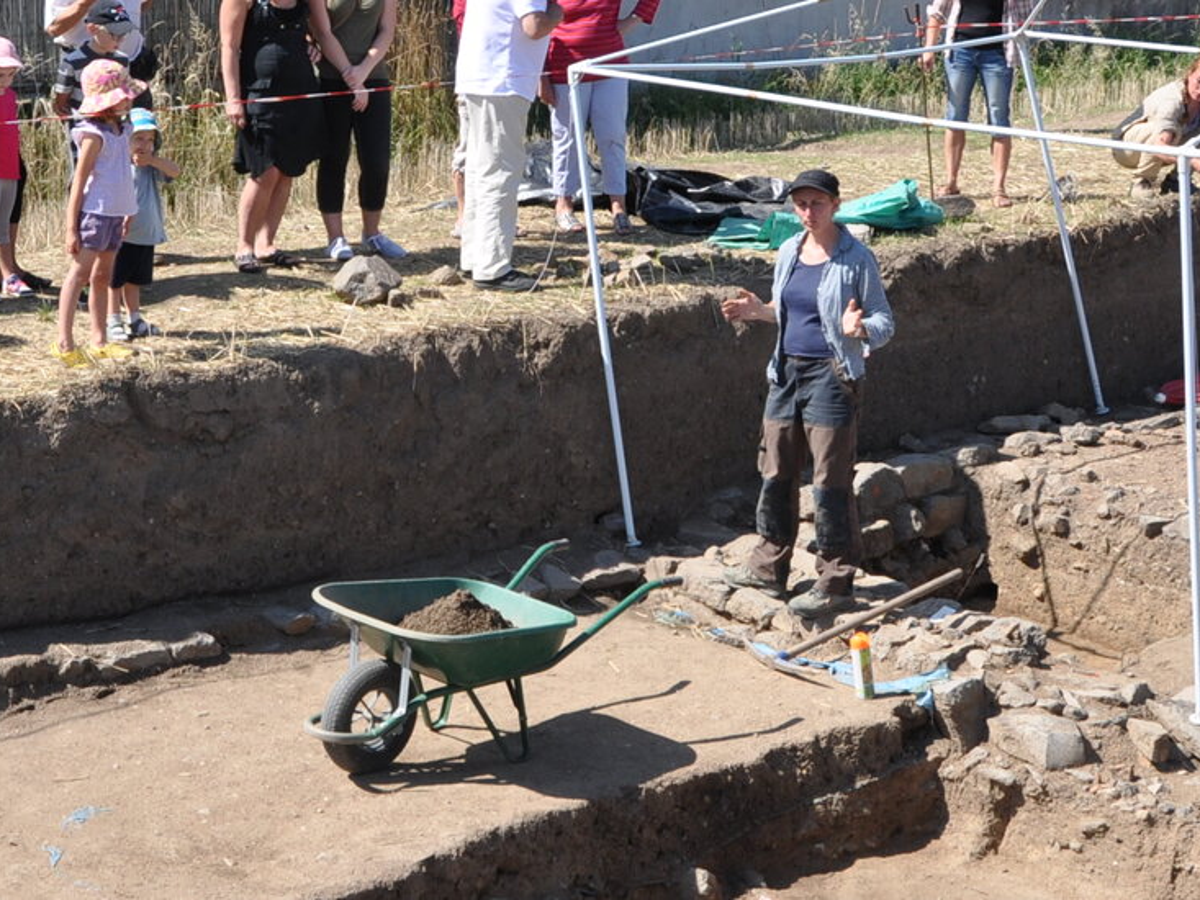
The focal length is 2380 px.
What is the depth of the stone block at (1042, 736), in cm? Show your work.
Edges: (989, 730), (1094, 755)
Physical span ≈ 34.9 cm
Apparent span = √((1094 - 989)² + (755 - 730)²) = 108 px
Depth = focal length × physical span / apparent span = 2380 × 34.9 / 108 = 769.1 cm
